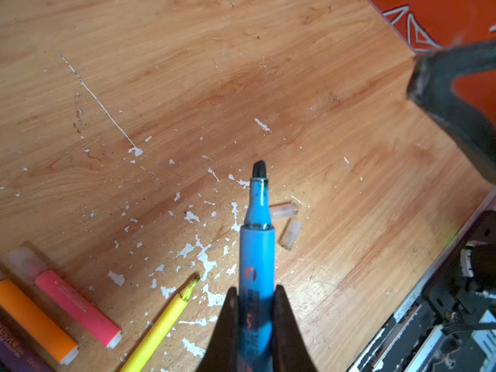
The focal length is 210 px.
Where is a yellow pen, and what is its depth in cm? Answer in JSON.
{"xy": [140, 355], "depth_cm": 20.4}
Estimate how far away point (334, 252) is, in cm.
27.8
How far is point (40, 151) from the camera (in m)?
0.250
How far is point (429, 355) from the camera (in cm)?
26.3
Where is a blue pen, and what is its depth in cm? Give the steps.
Location: (256, 234)
Edge pixels: (239, 266), (274, 266)
Apparent size = 274 - 239 = 35 px
Physical size ≈ 1.3 cm
Distance = focal length * physical size / apparent size = 210 * 1.3 / 35 = 7.8 cm
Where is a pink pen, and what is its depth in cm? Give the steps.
Location: (25, 260)
Edge pixels: (13, 250), (118, 342)
Apparent size = sqrt((118 - 13)^2 + (342 - 250)^2) = 140 px
Physical size ≈ 13.5 cm
Distance = focal length * physical size / apparent size = 210 * 13.5 / 140 = 20.2 cm
